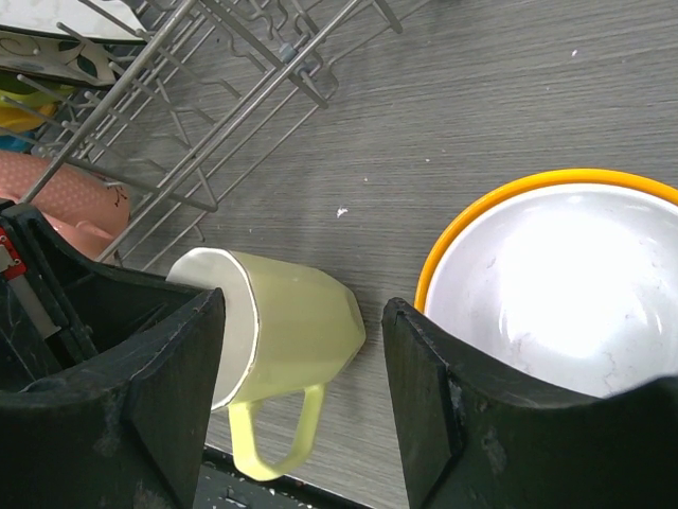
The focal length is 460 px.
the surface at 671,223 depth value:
6.5 in
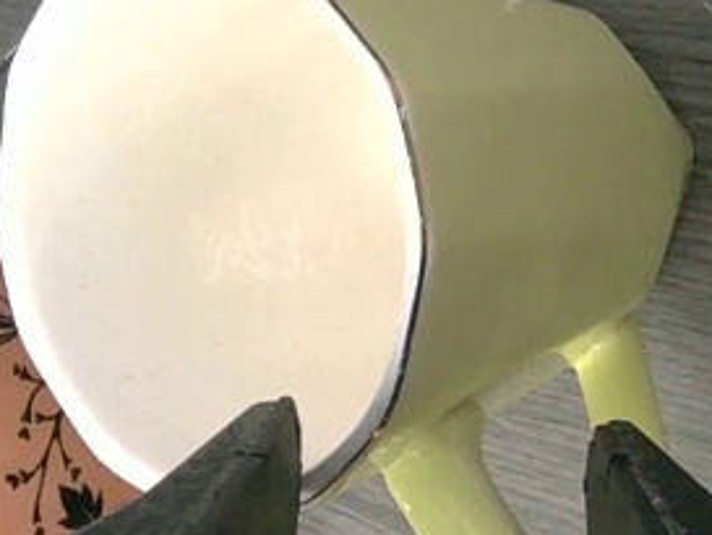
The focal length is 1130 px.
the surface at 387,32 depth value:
5.6 in
